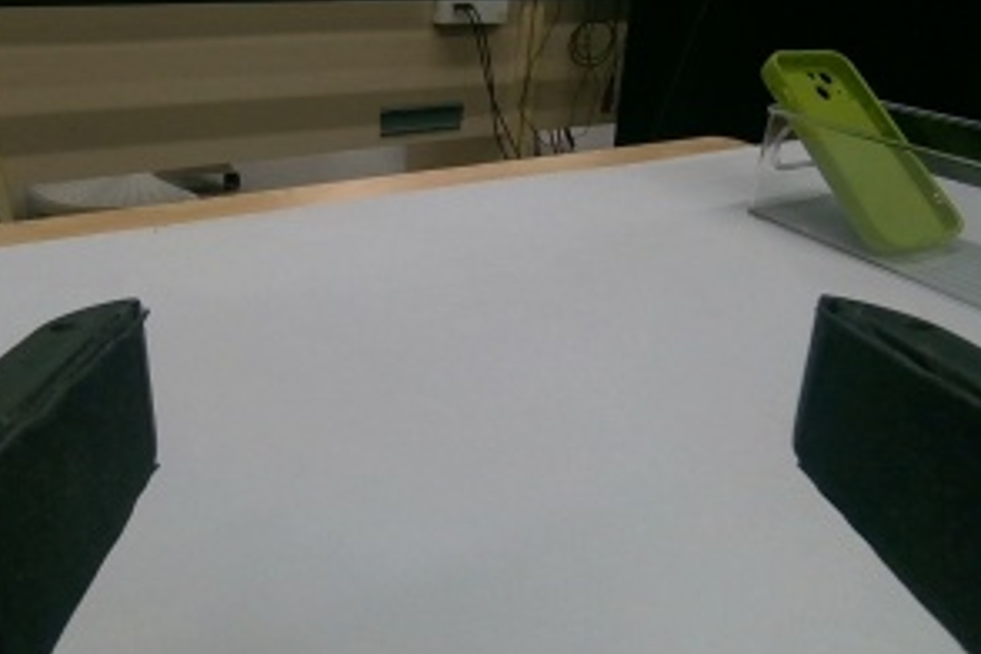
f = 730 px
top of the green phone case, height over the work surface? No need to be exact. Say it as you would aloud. Ten centimetres.
